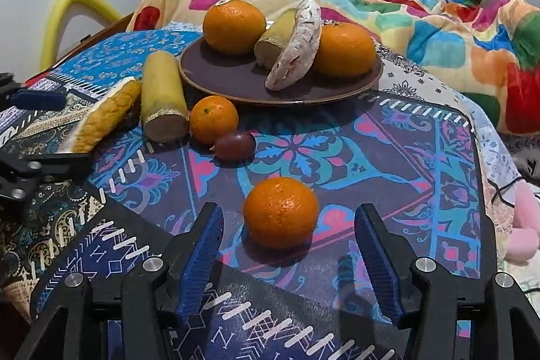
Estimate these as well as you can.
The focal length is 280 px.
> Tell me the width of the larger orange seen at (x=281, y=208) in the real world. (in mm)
The larger orange seen at (x=281, y=208) is approximately 35mm in width.
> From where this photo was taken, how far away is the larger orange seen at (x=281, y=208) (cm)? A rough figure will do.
The larger orange seen at (x=281, y=208) sits 12cm from the camera.
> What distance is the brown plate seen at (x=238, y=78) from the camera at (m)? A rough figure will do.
Looking through the camera, the brown plate seen at (x=238, y=78) is about 0.25m away.
